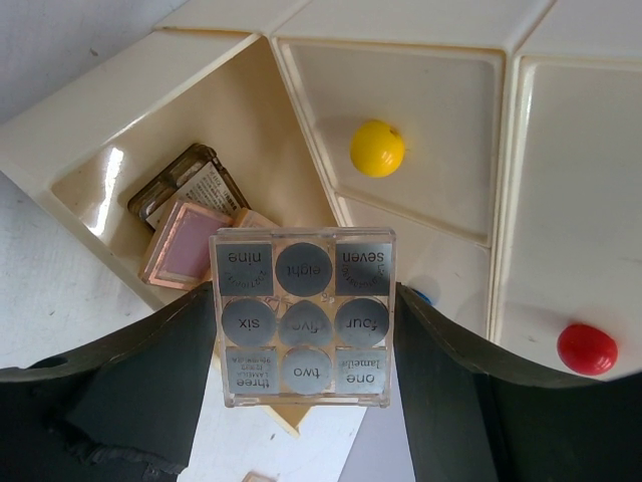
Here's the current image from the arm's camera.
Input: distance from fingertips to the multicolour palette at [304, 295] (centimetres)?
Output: 1.9 centimeters
